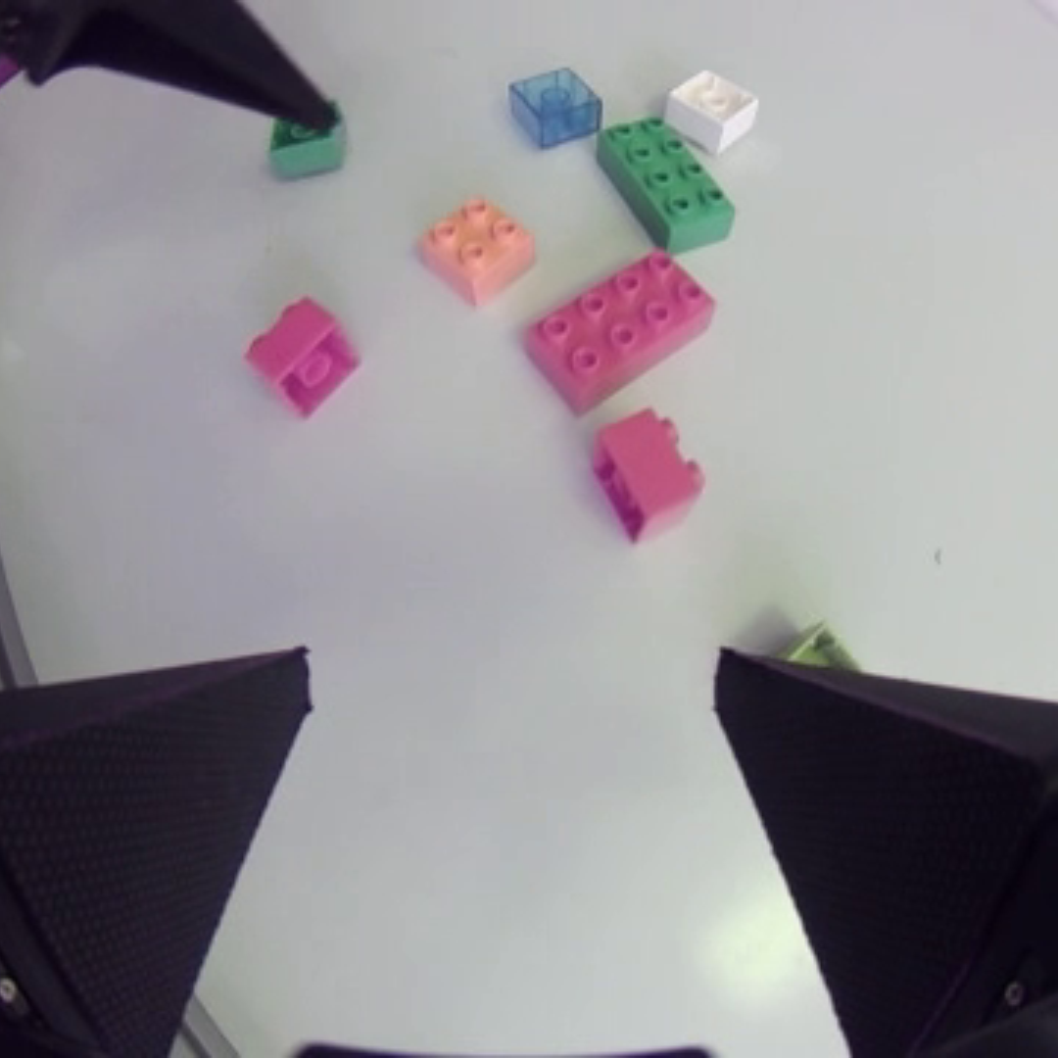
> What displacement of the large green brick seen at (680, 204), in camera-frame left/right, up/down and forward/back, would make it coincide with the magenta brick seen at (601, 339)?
Left: 3.5 cm / down: 6.1 cm / back: 1.7 cm
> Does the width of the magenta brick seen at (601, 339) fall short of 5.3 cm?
Yes
